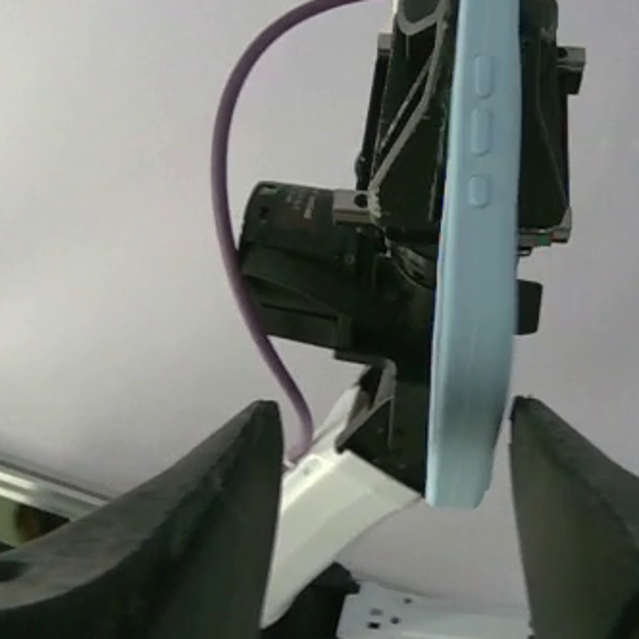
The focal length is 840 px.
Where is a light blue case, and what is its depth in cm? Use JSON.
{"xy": [472, 341], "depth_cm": 13.4}
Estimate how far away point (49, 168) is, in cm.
77.3
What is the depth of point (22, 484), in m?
0.88
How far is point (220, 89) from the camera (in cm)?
73.5
